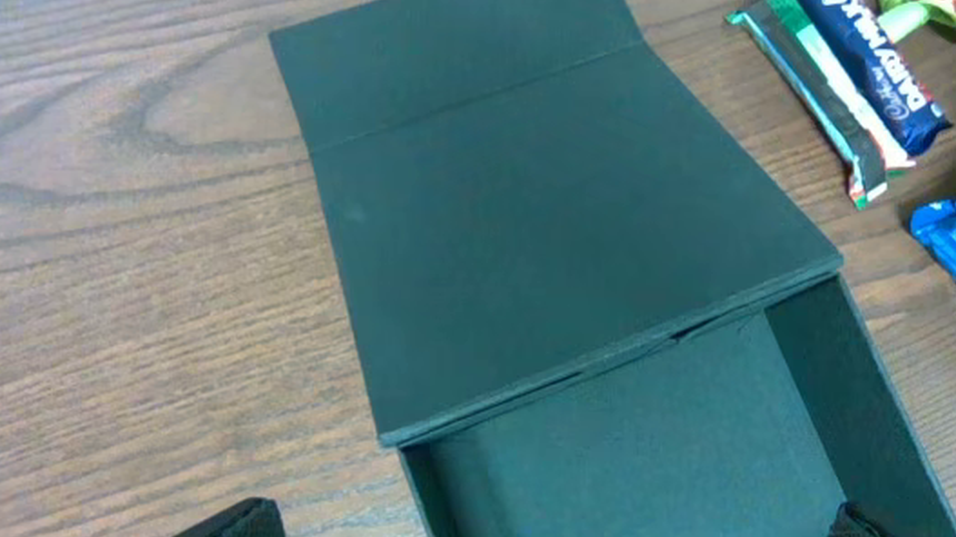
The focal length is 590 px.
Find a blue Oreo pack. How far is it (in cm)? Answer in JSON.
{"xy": [906, 107], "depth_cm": 32.5}
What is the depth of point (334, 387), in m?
0.299
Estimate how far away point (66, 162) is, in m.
0.309
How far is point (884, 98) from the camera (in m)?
0.327
